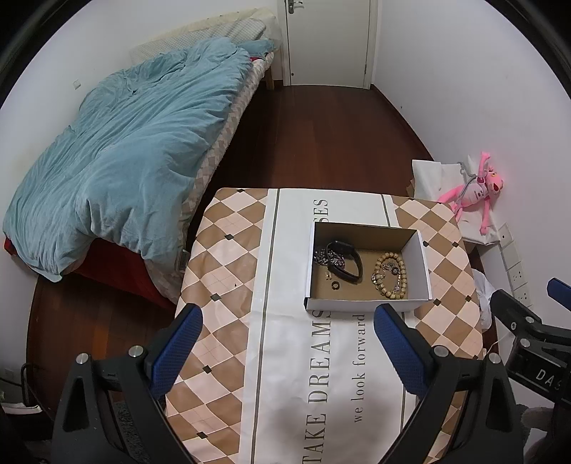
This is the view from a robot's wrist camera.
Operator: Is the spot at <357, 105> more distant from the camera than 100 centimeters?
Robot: yes
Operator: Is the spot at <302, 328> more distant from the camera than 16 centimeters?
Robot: yes
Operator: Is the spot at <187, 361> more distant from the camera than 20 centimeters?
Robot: yes
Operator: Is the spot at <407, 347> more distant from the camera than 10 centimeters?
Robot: no
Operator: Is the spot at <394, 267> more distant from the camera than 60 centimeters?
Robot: no
